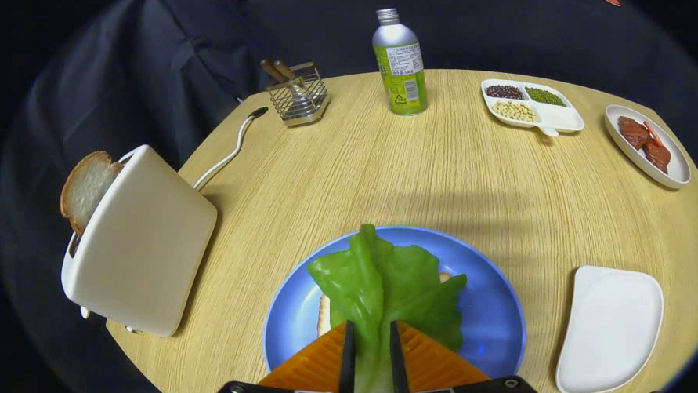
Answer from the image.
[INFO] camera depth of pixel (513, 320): 13.3 centimetres
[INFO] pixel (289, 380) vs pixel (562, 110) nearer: pixel (289, 380)
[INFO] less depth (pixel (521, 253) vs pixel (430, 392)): pixel (430, 392)
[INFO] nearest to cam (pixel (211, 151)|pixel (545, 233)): pixel (545, 233)
